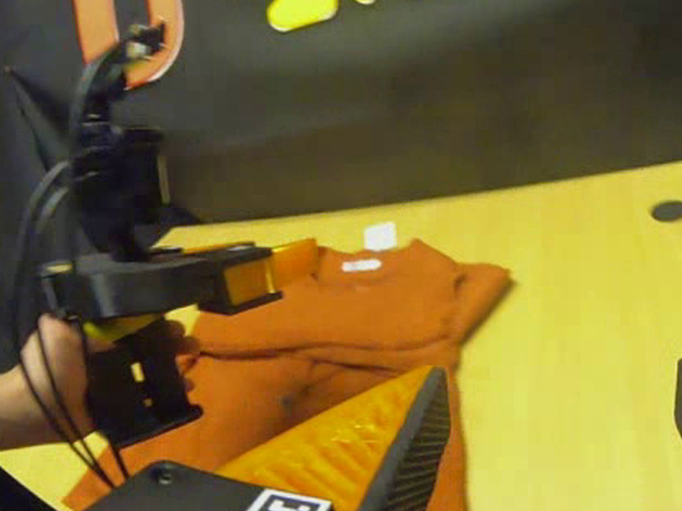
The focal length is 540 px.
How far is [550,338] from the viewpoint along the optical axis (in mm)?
493

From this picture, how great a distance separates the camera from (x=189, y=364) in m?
0.665

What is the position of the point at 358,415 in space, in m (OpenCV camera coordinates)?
(0.001, 0.048, 0.136)

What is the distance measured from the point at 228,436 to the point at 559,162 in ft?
2.038

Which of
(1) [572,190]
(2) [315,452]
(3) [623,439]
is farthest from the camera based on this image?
(1) [572,190]

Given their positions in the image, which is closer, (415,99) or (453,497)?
(453,497)

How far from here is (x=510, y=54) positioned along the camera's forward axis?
622 millimetres

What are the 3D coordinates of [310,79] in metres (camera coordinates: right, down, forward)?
(-0.057, -0.285, 0.745)

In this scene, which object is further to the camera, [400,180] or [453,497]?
[400,180]

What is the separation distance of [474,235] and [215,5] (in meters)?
0.570

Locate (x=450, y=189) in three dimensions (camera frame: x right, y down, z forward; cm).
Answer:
(17.3, -11.9, 81.7)

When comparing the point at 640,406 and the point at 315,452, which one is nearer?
the point at 315,452

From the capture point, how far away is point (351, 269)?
2.424 ft

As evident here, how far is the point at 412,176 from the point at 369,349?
1.239ft

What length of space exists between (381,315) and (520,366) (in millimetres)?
174

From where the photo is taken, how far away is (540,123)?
0.683 metres

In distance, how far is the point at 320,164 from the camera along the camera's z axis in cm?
86.3

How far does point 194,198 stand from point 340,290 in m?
0.479

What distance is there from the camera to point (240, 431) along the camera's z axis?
53.0 centimetres

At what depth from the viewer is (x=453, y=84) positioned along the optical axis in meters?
0.679

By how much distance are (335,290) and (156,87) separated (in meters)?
0.521

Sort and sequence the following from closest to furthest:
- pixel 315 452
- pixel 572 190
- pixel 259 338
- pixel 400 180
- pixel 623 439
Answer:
pixel 315 452 < pixel 623 439 < pixel 259 338 < pixel 572 190 < pixel 400 180

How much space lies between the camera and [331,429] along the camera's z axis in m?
0.129
